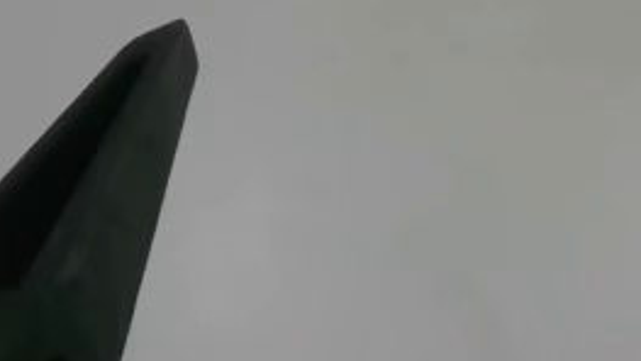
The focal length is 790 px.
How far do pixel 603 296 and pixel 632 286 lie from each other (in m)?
0.01

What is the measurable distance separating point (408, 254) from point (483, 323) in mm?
35

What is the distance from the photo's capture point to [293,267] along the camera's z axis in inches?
10.61

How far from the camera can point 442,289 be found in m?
0.26

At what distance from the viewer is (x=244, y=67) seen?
0.34 m

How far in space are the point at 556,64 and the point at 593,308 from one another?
0.12m

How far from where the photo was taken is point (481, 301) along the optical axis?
25.3cm

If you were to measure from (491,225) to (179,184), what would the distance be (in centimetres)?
11.4

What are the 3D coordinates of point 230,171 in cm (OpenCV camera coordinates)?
(-3.2, -0.4, 29.8)

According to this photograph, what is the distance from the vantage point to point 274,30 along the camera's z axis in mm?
347

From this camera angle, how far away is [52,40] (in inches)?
14.06

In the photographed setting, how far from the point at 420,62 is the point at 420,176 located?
6.2cm

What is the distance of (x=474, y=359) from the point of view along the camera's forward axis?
0.790ft

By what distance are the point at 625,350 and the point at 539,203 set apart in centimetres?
5.9

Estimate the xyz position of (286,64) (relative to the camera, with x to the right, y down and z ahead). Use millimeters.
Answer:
(-13, -49, 333)

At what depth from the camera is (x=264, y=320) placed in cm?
25.8

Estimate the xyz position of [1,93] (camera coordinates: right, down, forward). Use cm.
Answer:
(-12.8, -3.6, 33.8)

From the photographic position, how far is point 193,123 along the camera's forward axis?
31.6 cm
